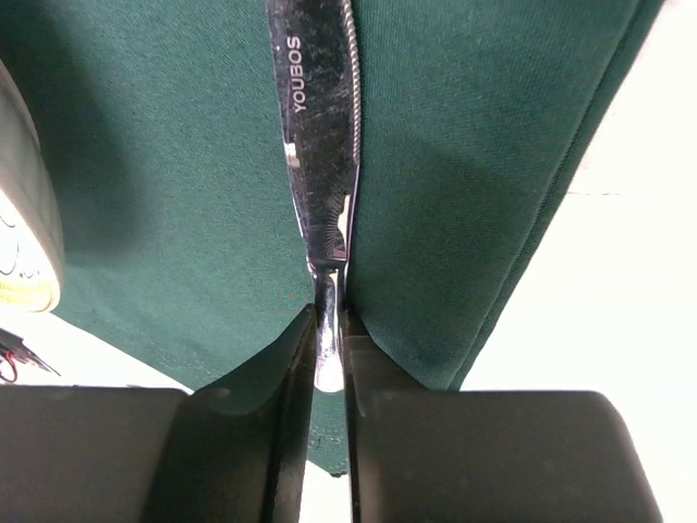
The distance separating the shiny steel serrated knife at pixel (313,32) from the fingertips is 94 mm.
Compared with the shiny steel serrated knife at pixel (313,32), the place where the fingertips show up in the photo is lower.
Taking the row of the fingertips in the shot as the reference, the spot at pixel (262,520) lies below it.
